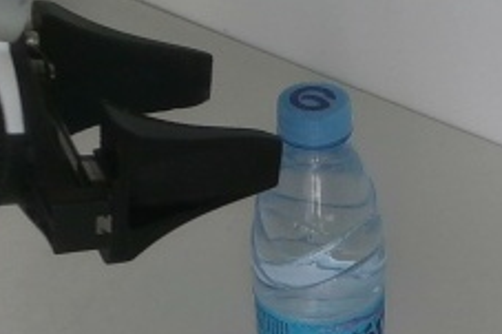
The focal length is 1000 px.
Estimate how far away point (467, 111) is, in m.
0.683
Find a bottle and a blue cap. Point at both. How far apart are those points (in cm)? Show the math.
Bottle: at (317, 226), depth: about 43.5 cm
Blue cap: at (312, 109), depth: about 42.0 cm
Difference in the image plane: about 4.9 cm
Depth difference = 43.5 - 42.0 = 1.5 cm
Distance = sqrt(difference in the image plane^2 + depth difference^2) = sqrt(4.9^2 + 1.5^2) = 5.1 cm
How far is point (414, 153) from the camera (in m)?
0.679
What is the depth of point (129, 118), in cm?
33.8
